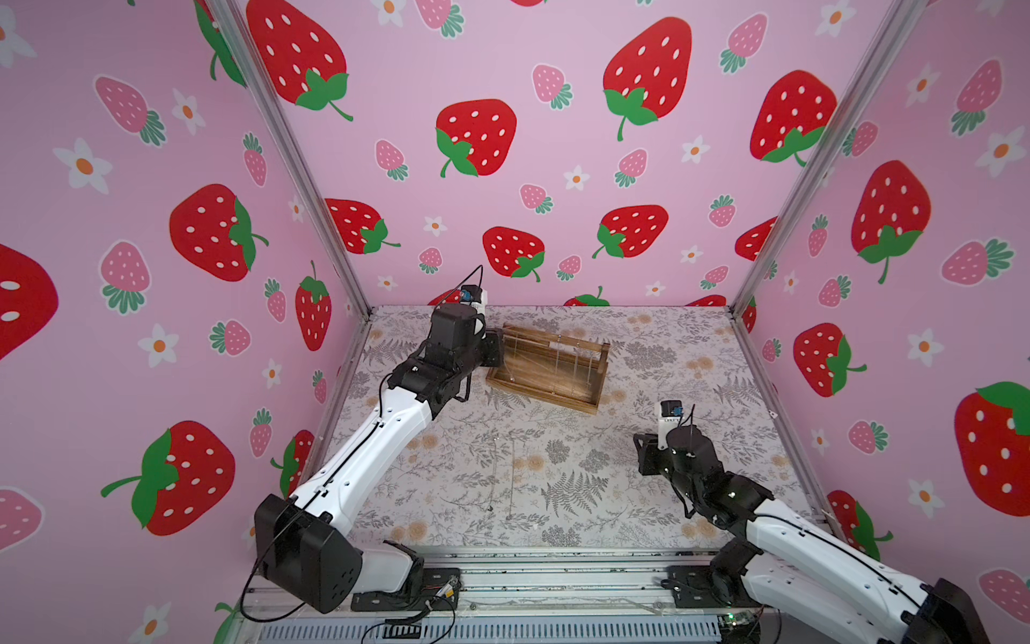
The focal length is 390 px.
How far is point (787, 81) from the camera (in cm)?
79.4
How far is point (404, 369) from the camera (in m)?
0.56
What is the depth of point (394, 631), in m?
0.74
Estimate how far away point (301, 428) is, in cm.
94.4
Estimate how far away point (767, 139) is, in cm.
88.5
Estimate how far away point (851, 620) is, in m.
0.50
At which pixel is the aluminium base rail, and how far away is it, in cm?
(572, 594), 75.3 cm
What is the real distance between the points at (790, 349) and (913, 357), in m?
0.33
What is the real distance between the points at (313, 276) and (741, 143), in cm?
108.3
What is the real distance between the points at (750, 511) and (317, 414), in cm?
98.6
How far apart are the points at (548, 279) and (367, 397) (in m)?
0.62
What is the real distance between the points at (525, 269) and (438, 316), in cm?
64.2
